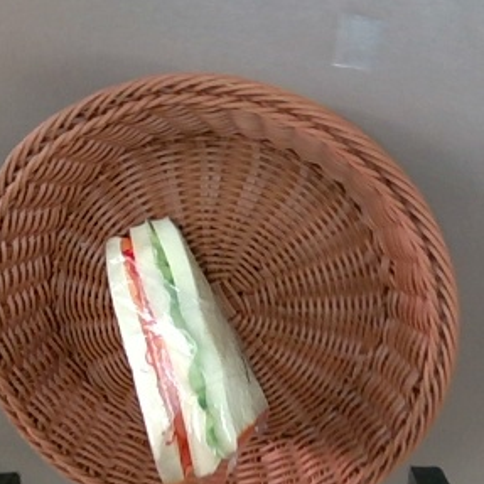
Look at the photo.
Compared with the basket located at (365, 172), is the sandwich the object that calls for a wider grip from the robot hand? -> No.
Held up at the same distance, which would hide a larger area of the wall behind it, the basket located at (365, 172) or the sandwich? -> The basket.
